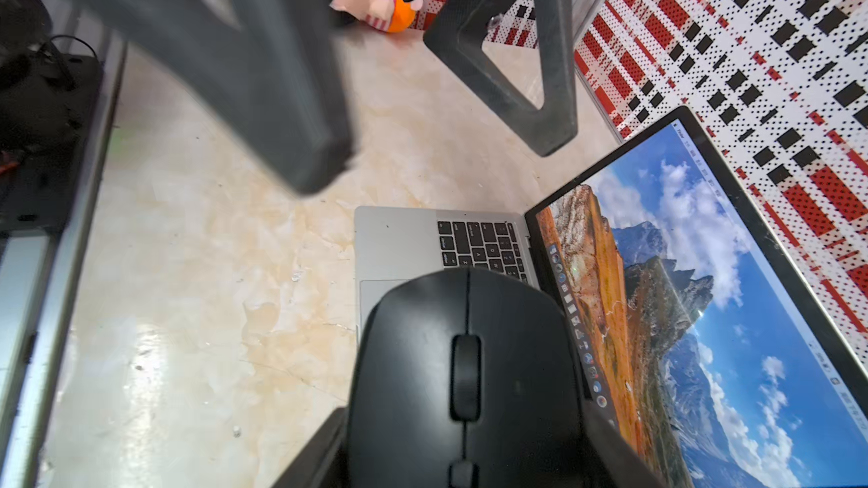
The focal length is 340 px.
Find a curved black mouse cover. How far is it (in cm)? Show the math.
Location: (464, 425)
Edge pixels: (349, 406), (579, 406)
Apparent size = 579 - 349 = 230 px
Physical size ≈ 5.4 cm
Distance = focal length × physical size / apparent size = 340 × 5.4 / 230 = 8.0 cm
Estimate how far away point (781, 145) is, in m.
0.457
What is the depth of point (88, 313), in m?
0.255
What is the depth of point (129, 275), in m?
0.274
